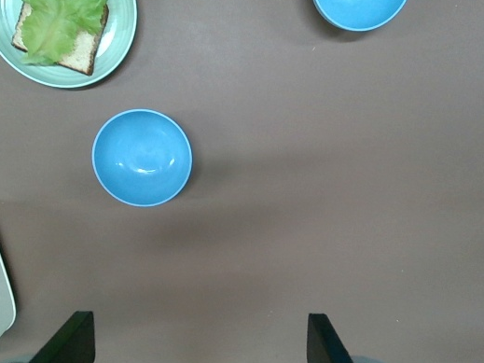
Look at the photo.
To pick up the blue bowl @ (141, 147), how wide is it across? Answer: 13 cm.
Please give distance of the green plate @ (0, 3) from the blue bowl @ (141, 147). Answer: 26 cm.
